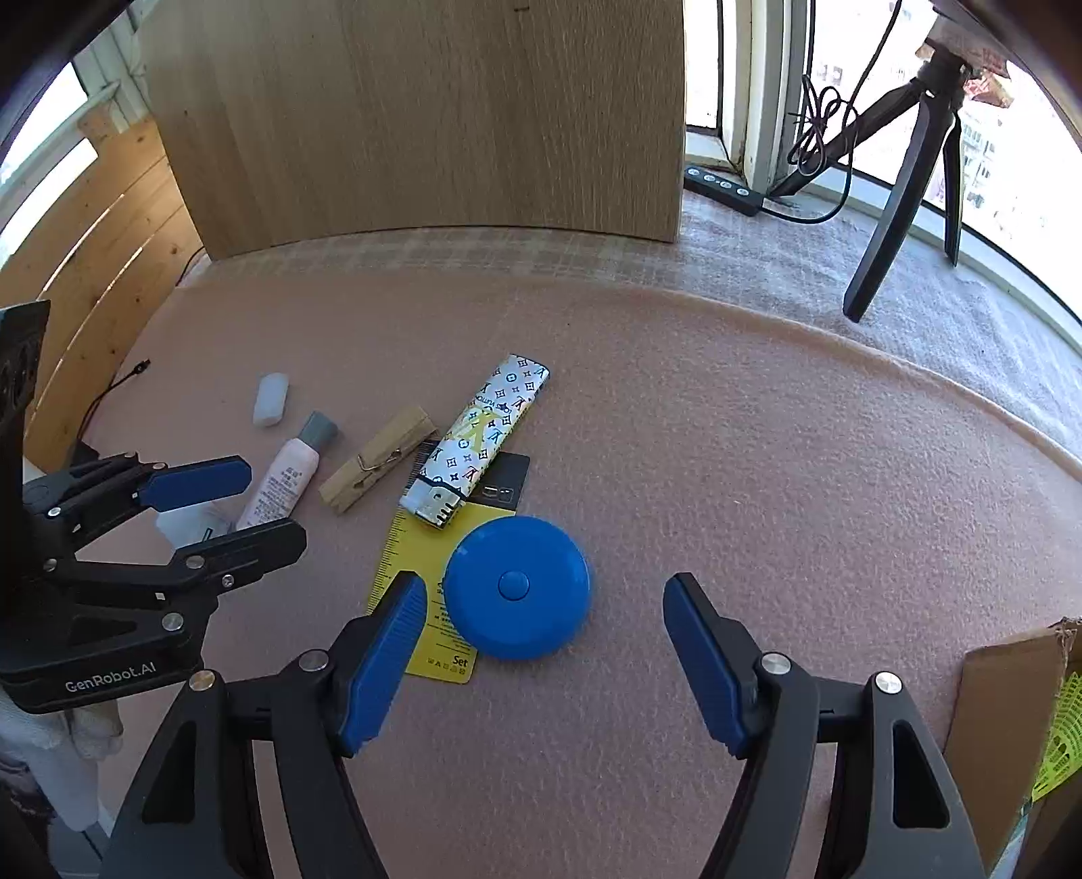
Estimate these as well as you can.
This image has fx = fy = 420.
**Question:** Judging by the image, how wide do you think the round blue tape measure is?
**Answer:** approximately 4.9 centimetres

